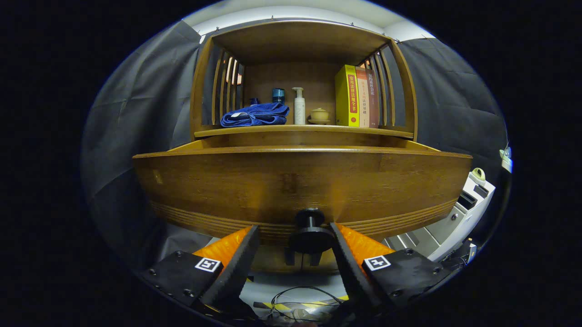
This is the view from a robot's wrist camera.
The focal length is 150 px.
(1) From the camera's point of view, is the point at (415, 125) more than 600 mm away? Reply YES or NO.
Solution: NO.
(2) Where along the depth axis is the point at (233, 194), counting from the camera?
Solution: Looks like 137 mm.
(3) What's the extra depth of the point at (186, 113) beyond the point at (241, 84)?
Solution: 222 mm farther.
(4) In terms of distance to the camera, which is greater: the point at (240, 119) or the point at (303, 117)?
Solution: My answer is the point at (303, 117).
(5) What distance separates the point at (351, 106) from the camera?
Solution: It's about 468 mm away.
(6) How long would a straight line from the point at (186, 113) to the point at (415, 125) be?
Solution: About 1280 mm, straight-line.
